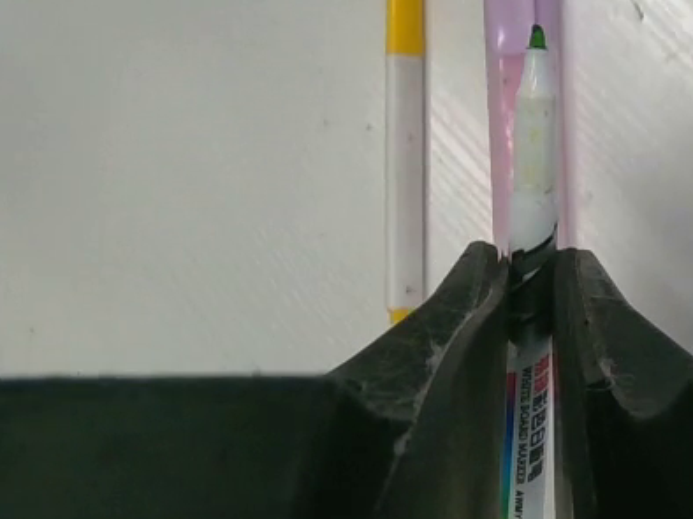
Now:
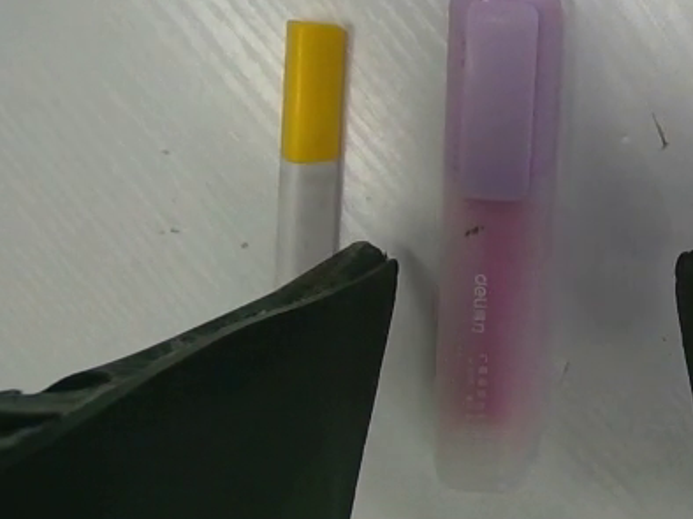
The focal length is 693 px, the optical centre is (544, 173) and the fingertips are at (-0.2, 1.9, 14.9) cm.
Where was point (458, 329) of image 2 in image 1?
[499, 154]
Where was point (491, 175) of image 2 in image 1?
[509, 36]
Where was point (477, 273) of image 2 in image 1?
[508, 109]
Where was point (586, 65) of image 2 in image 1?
out of view
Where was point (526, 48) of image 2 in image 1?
out of view
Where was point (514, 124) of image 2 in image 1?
[521, 0]
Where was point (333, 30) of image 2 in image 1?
out of view
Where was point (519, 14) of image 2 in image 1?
out of view
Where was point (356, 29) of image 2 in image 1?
out of view
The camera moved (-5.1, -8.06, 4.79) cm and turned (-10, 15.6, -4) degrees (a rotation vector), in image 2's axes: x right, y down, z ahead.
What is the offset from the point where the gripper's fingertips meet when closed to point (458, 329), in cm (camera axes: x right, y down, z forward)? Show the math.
Same point in image 1: (499, 154)
Lens distortion: small
Without the rotation = (499, 154) rotated by (10, -15.6, 4) degrees = (304, 15)
Shift in y = 15 - 329 = -314 px
Pixels from centre = 15 - 173 = -158 px
Depth = (focal length × move down - pixels from centre × move ahead) / shift = (693 × (-8.06) - (-158) × 4.79) / (-314) = (-5585.58 - (-756.82)) / (-314) = -4828.76 / (-314) = 15.4 cm
Right of the camera = (x - centre x) × depth / focal length = (458 - 544) × 15.4 / 693 = -1.9 cm
Down from the camera = (y - centre y) × depth / focal length = (329 - 173) × 15.4 / 693 = 3.5 cm
From the fingertips = (right, down, depth) - fingertips = (-1.9, 3.5, 15.4) - (-0.2, 1.9, 14.9) = (-1.7, 1.6, 0.5) cm
Would closing now pinch that exact spot? maybe
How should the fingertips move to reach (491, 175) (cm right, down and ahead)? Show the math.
Same point in image 1: (509, 36)
Lens distortion: small
Without the rotation = (509, 36) rotated by (10, -15.6, 4) degrees = (320, -117)
Shift in y = -117 - 175 = -292 px
Pixels from centre = -117 - 173 = -290 px
Depth = (focal length × move down - pixels from centre × move ahead) / shift = (693 × (-8.06) - (-290) × 4.79) / (-292) = (-5585.58 - (-1389.1)) / (-292) = -4196.48 / (-292) = 14.4 cm
Right of the camera = (x - centre x) × depth / focal length = (491 - 544) × 14.4 / 693 = -1.1 cm
Down from the camera = (y - centre y) × depth / focal length = (175 - 173) × 14.4 / 693 = 0.0 cm
From the fingertips = (right, down, depth) - fingertips = (-1.1, 0.0, 14.4) - (-0.2, 1.9, 14.9) = (-0.9, -1.9, -0.5) cm
Would closing now pinch that exact spot? maybe
